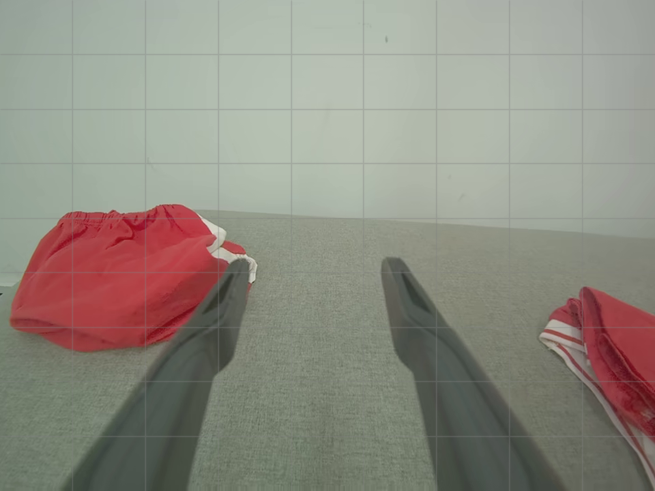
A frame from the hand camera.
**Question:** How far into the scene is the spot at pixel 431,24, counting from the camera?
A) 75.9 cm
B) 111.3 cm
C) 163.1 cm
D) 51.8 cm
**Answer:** D)

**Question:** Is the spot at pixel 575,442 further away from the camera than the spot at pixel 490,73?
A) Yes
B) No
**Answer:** B)

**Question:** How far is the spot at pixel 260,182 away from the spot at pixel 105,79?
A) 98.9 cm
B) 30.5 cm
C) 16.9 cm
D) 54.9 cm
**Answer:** B)

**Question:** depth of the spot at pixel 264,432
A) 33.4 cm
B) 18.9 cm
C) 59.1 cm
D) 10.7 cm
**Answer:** B)

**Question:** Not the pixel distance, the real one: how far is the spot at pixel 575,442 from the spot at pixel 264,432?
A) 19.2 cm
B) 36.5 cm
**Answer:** A)

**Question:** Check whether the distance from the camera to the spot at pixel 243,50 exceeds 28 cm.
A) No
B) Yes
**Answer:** B)

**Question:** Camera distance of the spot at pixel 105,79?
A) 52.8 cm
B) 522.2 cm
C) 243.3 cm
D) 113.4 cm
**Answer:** A)

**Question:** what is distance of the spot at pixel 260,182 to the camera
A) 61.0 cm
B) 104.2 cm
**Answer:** A)

